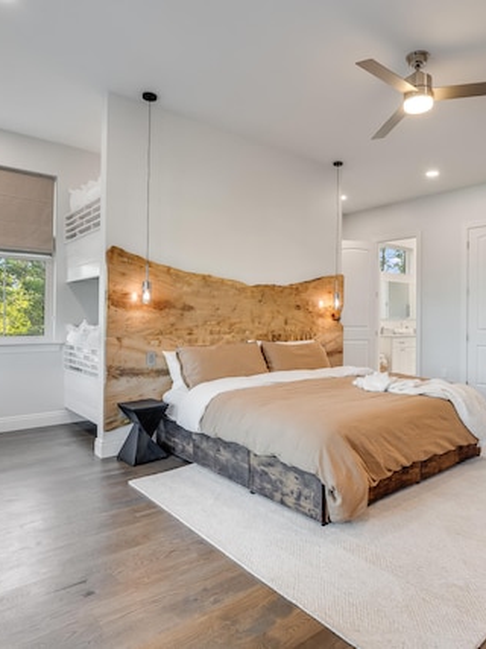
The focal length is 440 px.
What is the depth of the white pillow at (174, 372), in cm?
389.3
